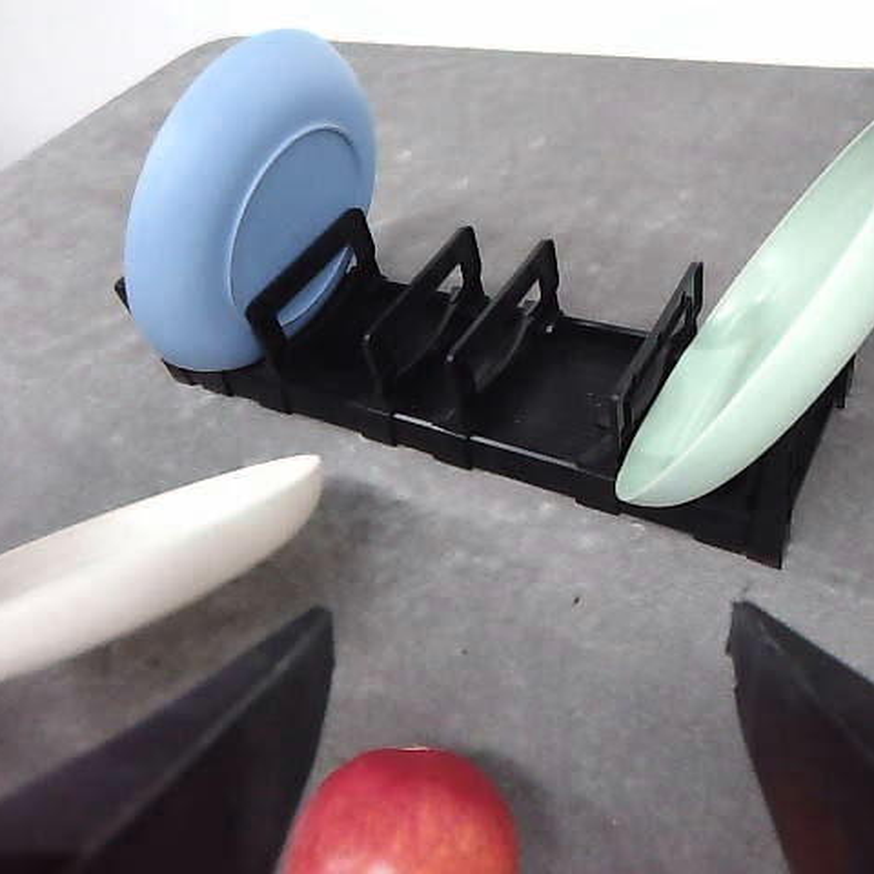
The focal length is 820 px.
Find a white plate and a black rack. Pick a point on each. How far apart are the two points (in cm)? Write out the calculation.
White plate: at (86, 583), depth ≈ 27.3 cm
Black rack: at (499, 383), depth ≈ 47.1 cm
Difference across the image ≈ 15.1 cm
Depth difference = 47.1 - 27.3 = 19.8 cm
Straight-line distance = √(difference across the image² + depth difference²) = √(15.1² + 19.8²) = 24.9 cm
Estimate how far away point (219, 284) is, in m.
0.425
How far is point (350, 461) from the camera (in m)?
0.467
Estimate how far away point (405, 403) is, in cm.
46.2
